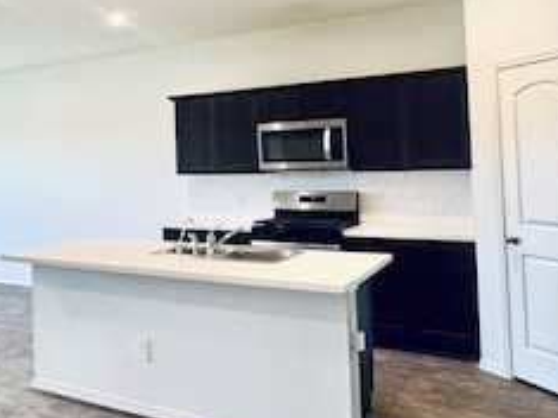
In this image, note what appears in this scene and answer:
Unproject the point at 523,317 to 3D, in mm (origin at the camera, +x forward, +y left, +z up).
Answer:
(4560, -1427, -647)

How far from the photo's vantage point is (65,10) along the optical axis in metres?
4.42

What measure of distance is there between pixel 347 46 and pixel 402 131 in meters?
0.96

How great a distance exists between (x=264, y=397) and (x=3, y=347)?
2.52 m

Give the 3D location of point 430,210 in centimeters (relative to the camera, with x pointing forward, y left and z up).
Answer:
(551, -112, 2)

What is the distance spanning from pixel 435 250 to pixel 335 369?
2009 millimetres

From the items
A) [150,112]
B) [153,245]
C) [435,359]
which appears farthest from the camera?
[150,112]

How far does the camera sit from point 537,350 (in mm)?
4499

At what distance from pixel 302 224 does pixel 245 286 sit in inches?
86.2

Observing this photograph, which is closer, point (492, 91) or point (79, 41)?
point (492, 91)

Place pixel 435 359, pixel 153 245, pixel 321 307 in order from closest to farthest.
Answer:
pixel 321 307 → pixel 153 245 → pixel 435 359

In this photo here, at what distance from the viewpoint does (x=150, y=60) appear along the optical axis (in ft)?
20.7

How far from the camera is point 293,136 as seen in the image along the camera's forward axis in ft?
18.3

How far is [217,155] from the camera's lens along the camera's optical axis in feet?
19.1

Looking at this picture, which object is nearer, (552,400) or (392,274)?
(552,400)

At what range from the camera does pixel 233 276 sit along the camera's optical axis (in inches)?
124

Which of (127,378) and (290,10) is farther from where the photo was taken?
(290,10)

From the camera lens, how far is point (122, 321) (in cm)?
363

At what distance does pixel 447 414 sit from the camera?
13.1ft

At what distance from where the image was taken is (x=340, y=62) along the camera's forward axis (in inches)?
223

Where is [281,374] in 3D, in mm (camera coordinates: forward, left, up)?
(3300, 31, -815)

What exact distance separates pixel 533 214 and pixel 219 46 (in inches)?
122

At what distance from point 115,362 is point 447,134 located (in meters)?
3.04
